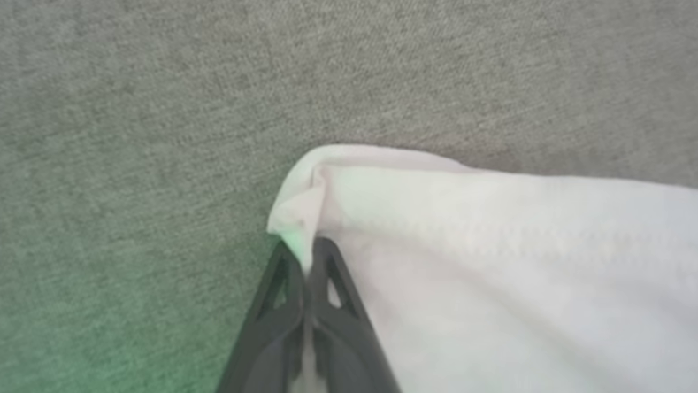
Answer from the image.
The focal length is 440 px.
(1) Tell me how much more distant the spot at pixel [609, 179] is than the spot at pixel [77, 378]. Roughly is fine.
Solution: Estimated 34 mm.
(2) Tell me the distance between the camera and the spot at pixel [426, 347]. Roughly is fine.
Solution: It's 102 mm away.
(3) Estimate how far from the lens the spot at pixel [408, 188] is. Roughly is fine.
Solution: Depth: 102 mm.
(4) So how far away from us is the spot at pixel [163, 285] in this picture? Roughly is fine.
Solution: It's roughly 91 mm from the lens.
